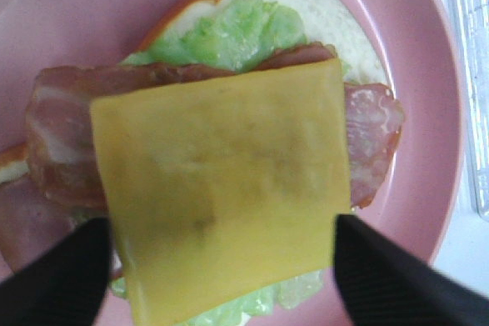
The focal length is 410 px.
For alignment with the yellow cheese slice, how should the TCP move sideways and vertically in the tool frame? Give it in centimeters. Reply in plain English. Answer: 0.1 cm to the right and 1.0 cm up in the gripper's own frame.
How far away from the viewer does the yellow cheese slice sit? Give it in centimeters. Reply in plain English. Answer: It's 12.8 cm away.
